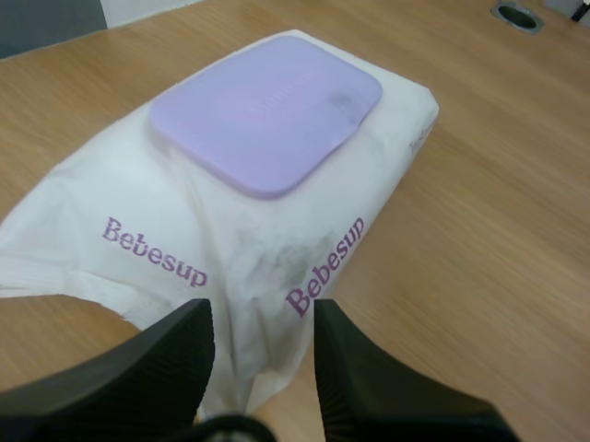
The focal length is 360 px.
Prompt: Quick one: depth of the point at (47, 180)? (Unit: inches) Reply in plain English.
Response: The point at (47, 180) sits 5.5 inches from the camera.

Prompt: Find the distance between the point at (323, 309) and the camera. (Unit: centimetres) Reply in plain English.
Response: The camera is separated from the point at (323, 309) by 10.3 centimetres.

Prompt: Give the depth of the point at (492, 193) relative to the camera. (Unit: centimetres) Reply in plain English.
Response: The estimated depth of the point at (492, 193) from the camera is 27.5 centimetres.

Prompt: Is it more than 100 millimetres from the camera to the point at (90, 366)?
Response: no

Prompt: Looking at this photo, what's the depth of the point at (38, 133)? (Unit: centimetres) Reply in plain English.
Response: From the lens, the point at (38, 133) is about 21.7 centimetres away.

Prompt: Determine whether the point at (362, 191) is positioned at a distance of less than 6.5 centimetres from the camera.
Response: no

